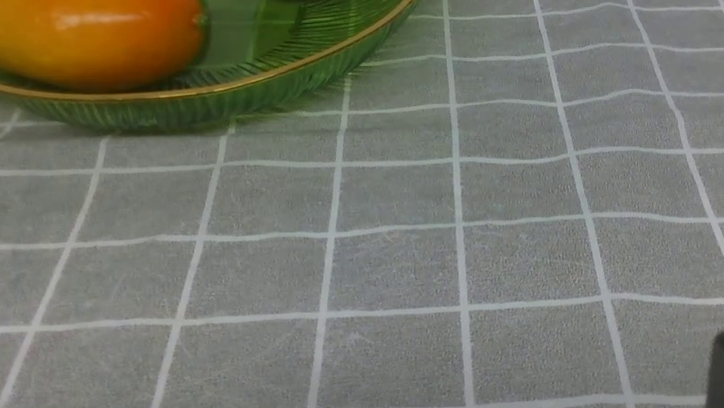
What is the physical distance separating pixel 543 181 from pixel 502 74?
78 mm

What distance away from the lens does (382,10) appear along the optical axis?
0.419 metres

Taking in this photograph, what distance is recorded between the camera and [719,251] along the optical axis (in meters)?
0.292

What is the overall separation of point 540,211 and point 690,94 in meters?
0.108

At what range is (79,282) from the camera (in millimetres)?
310

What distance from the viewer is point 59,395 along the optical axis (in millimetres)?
275

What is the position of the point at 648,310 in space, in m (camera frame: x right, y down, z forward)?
(0.099, 0.037, 0.276)

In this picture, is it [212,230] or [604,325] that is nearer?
[604,325]

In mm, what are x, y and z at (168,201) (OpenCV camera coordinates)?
(-76, -1, 338)

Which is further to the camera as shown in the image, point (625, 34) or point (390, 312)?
point (625, 34)

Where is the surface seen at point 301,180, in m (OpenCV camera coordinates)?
(-0.025, -0.009, 0.340)

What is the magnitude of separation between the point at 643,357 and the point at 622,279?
3.4 centimetres

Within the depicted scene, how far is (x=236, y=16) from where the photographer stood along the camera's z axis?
0.443 m

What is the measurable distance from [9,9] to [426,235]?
19.8 centimetres

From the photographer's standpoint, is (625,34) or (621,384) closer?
(621,384)

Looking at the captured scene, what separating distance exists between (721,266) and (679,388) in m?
0.058

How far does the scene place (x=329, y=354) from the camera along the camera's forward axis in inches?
10.84

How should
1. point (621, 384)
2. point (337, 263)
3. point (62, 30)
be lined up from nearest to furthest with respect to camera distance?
point (621, 384), point (337, 263), point (62, 30)

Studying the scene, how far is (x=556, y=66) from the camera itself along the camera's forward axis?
38.8 cm

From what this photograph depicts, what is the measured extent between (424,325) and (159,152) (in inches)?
5.85

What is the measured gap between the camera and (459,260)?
0.987ft

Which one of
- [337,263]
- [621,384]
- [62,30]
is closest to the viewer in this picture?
[621,384]

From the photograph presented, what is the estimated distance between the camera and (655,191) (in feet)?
1.043
